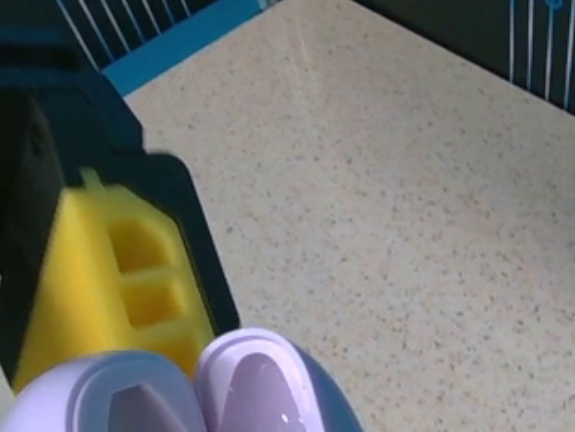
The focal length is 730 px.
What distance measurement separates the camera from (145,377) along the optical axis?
9.2cm

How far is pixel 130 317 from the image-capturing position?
0.124 m

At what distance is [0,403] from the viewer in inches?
19.22

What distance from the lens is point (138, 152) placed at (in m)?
0.139

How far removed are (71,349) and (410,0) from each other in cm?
57.4

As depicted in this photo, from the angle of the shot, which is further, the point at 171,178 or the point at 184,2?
the point at 184,2

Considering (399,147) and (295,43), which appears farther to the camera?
(295,43)

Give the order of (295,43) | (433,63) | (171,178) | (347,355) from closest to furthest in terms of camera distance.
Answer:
(171,178) → (347,355) → (433,63) → (295,43)

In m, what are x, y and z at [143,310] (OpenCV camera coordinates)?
(-0.025, 0.016, 0.126)

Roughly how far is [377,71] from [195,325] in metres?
0.530

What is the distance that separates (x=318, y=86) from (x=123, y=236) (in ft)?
1.709

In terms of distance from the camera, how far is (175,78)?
0.697 m

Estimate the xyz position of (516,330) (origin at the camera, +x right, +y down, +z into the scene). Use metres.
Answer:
(0.138, 0.069, 0.423)

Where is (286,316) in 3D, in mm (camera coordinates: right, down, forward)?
(0, 66, 476)

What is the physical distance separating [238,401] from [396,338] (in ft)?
1.167

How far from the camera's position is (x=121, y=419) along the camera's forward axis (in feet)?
0.310

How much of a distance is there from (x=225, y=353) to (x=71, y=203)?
45mm

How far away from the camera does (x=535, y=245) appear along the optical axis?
1.517 feet

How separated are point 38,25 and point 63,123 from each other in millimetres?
617

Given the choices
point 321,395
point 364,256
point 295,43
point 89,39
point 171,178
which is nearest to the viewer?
point 321,395

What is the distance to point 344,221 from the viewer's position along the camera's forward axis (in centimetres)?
52.1

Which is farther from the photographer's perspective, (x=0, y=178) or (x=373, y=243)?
(x=373, y=243)

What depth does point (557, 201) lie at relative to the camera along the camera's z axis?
483 mm
